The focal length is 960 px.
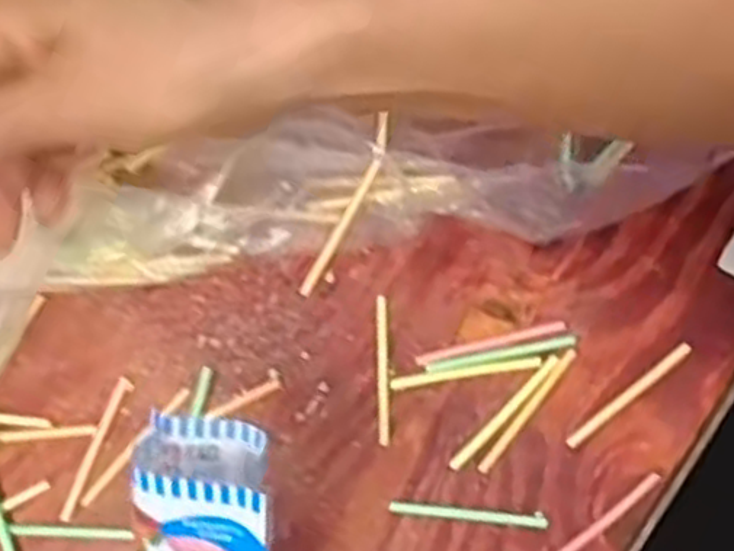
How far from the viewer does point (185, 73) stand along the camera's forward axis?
29.8 centimetres

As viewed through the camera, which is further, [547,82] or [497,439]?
[497,439]

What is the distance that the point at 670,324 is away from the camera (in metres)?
0.391

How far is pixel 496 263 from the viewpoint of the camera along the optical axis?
15.86 inches

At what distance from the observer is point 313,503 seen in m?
0.377

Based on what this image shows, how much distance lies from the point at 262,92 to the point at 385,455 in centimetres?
15.3

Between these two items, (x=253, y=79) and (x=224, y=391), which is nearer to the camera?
(x=253, y=79)

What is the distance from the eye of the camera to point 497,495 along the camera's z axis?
0.372 m

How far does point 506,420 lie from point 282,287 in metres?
0.109

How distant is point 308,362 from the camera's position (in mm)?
395

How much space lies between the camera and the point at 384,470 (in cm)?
37.8

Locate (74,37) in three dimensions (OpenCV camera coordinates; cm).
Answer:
(-8.5, -6.8, 29.3)

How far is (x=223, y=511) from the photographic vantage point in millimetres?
249

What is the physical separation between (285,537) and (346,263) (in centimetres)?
11.6

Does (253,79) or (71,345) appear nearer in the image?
(253,79)

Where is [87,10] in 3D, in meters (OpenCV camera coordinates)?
(-0.081, -0.076, 0.293)

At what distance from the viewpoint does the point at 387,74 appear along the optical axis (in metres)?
0.313

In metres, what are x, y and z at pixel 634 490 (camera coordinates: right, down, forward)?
(0.106, 0.085, 0.370)

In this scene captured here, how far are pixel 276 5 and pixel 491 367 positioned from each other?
0.546 feet

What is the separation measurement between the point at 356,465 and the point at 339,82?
153 millimetres

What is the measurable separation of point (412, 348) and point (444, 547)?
0.269 feet
